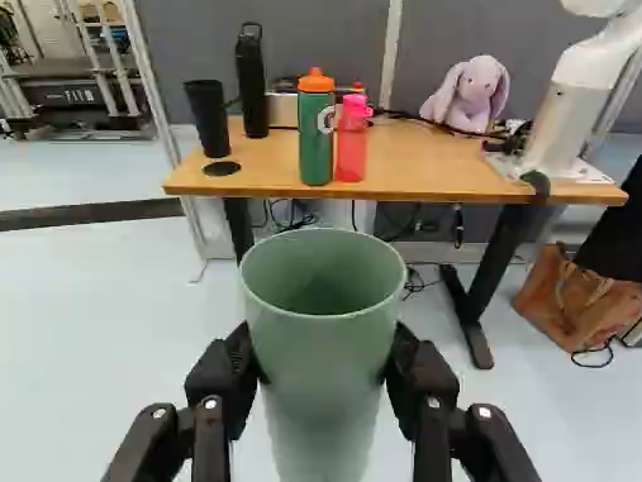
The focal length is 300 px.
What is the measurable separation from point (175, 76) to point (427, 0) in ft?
2.894

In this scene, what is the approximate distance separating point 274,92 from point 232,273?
863 millimetres

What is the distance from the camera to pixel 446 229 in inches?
56.54

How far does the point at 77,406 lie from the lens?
97.5cm

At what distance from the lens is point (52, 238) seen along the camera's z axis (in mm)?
1779

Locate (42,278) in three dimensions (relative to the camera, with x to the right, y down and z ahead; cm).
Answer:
(-139.8, 19.2, 149.6)

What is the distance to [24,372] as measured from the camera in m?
1.079

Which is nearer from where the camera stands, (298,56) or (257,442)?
(257,442)

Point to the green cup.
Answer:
(323,387)

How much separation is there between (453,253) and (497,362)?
1.910 feet

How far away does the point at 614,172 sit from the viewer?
127.5 cm

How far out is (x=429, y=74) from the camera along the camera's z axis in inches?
44.20

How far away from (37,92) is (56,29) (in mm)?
3280

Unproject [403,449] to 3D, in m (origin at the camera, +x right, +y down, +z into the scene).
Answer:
(0.248, 0.629, 0.843)

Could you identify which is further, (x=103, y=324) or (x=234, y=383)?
(x=103, y=324)

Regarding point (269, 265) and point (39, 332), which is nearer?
point (269, 265)

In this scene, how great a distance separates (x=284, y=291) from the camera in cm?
18.1

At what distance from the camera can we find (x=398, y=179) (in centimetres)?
72.9
